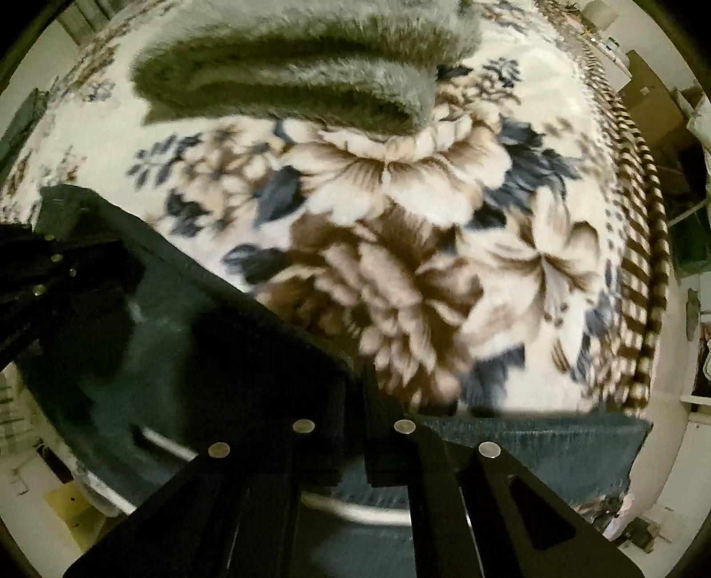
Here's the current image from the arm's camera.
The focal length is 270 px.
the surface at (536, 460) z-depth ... 0.121 m.
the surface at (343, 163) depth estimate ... 0.164 m.
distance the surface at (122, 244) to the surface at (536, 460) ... 0.318 m.
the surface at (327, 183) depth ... 0.163 m.
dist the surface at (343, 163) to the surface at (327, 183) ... 0.018 m.
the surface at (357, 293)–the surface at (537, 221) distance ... 0.141 m.
